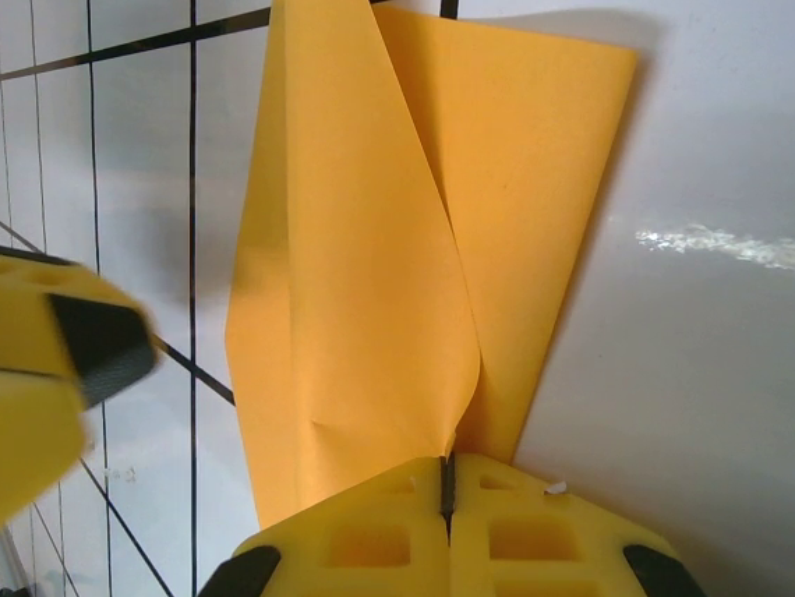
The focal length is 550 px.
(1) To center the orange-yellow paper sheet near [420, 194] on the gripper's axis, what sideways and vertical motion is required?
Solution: 0.2 inches left; 1.8 inches up
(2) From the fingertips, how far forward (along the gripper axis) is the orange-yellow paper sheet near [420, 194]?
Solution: 0.7 inches
